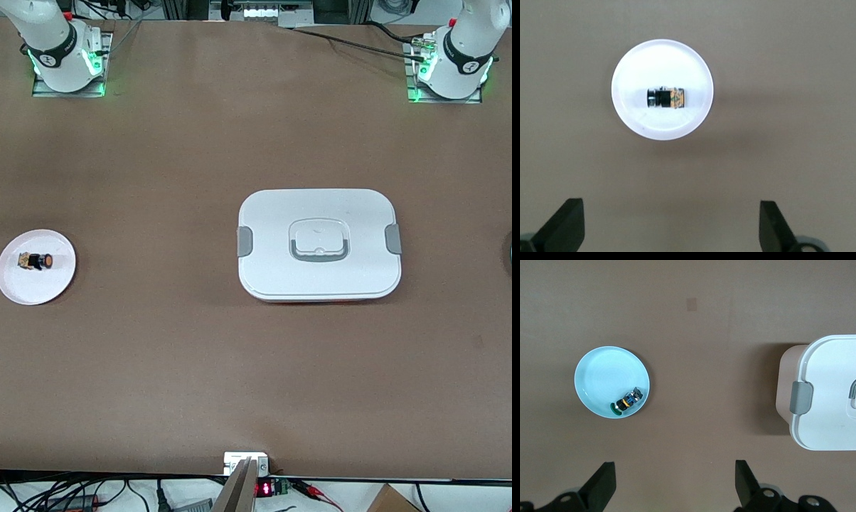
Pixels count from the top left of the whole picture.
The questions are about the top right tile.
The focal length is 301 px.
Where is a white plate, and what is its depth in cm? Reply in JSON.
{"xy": [630, 117], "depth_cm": 56.0}
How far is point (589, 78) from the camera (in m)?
0.56
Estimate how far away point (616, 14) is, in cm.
53.8
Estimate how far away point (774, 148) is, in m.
0.59
